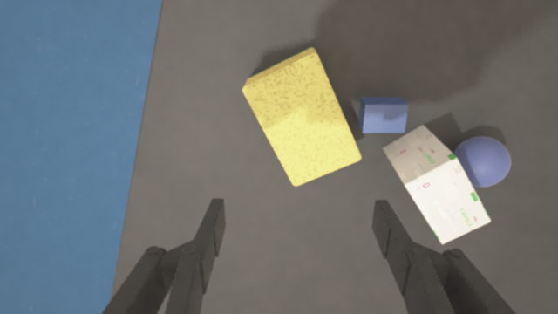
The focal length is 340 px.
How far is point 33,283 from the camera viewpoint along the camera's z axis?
1248 mm

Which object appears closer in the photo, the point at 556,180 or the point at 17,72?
the point at 556,180

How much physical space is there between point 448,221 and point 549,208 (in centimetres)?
15.2

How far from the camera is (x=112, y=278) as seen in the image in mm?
1226

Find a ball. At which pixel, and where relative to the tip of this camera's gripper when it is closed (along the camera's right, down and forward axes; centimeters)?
(483, 160), offset (15.2, -2.6, 9.2)

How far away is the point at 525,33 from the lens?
0.27 meters

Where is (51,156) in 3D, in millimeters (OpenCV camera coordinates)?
(-682, -1, 1022)

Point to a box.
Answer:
(437, 184)

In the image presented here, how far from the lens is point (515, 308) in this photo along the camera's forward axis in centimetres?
39.0

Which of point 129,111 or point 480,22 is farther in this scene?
point 129,111

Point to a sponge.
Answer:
[302,117]

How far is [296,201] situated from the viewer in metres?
0.34

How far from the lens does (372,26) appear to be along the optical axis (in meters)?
0.27

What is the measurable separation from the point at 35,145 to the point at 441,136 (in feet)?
3.66

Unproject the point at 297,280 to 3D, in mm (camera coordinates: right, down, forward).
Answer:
(21, 138, 382)

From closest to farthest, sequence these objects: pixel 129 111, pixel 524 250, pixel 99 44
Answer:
pixel 524 250, pixel 99 44, pixel 129 111

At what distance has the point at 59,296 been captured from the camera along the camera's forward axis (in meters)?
1.27

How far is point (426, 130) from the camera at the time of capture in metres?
0.29

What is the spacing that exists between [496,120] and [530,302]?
235 millimetres

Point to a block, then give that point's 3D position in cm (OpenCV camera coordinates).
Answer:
(383, 114), at (8.4, -3.4, 27.5)

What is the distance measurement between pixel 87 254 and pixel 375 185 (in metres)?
1.18
